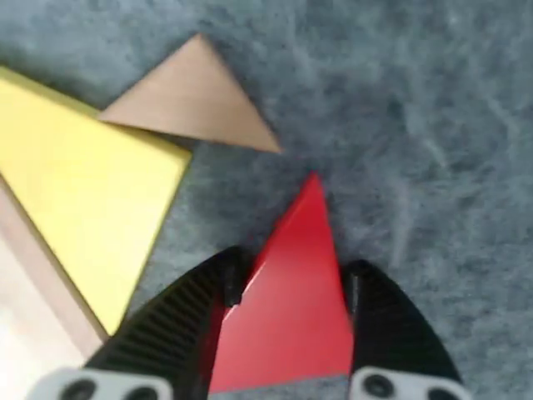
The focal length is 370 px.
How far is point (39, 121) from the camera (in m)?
0.096
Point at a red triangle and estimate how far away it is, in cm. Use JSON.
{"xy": [287, 333], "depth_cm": 12.1}
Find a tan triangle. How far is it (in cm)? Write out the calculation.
Position in the image: (191, 97)
Edges: (189, 136), (205, 39)
Size in pixels = √((205 - 189)² + (136 - 39)²) = 98 px
Real size ≈ 2.3 cm
Distance = focal length × real size / size in pixels = 370 × 2.3 / 98 = 8.7 cm
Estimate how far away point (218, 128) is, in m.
0.095
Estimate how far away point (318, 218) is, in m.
0.106
